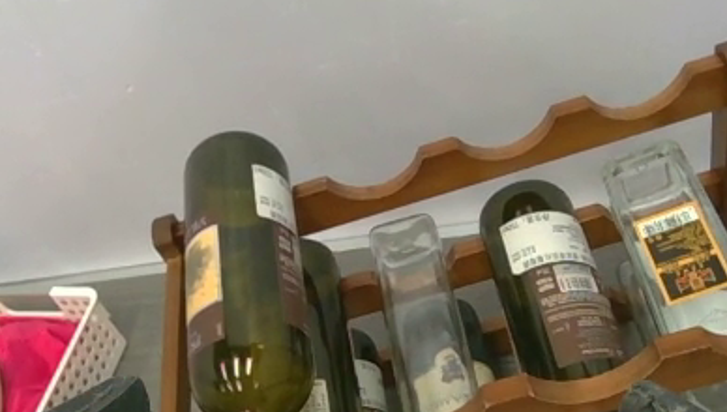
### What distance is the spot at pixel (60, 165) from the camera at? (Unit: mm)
It's 896 mm away.

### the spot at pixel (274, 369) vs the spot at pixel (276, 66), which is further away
The spot at pixel (276, 66) is further away.

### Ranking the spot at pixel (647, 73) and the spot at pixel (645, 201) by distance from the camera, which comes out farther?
The spot at pixel (647, 73) is further.

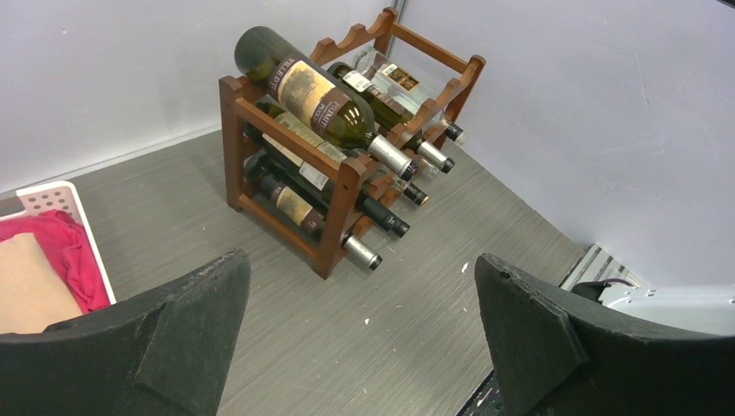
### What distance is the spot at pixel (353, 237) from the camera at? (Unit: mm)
It's 650 mm away.

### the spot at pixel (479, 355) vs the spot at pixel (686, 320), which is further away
The spot at pixel (479, 355) is further away.

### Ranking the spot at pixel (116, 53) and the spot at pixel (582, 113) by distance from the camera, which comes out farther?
The spot at pixel (582, 113) is further.

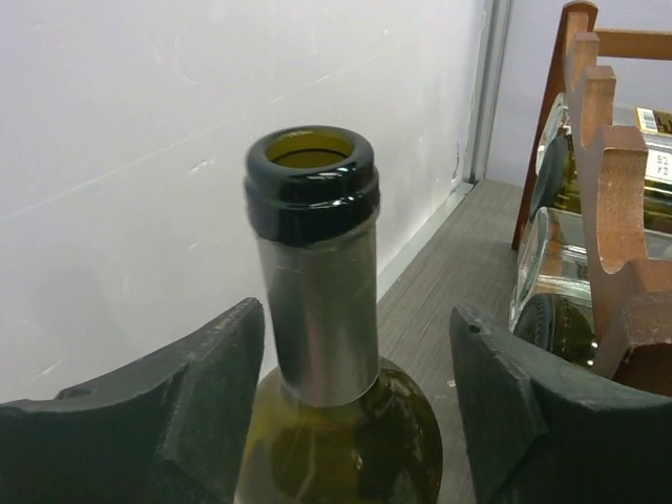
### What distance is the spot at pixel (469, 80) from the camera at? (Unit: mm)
It's 612 mm away.

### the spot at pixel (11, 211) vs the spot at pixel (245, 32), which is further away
The spot at pixel (245, 32) is further away.

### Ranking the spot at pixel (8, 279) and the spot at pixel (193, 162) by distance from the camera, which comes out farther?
The spot at pixel (193, 162) is further.

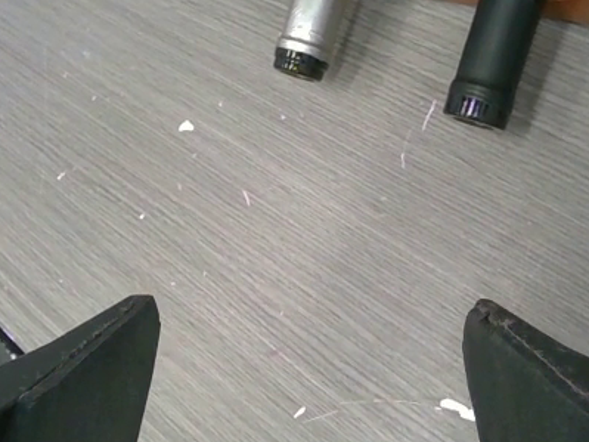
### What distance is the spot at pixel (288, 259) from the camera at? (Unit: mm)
It's 355 mm away.

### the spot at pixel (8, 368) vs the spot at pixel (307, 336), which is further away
The spot at pixel (307, 336) is further away.

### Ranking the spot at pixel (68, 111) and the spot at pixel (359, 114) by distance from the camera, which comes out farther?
The spot at pixel (68, 111) is further.

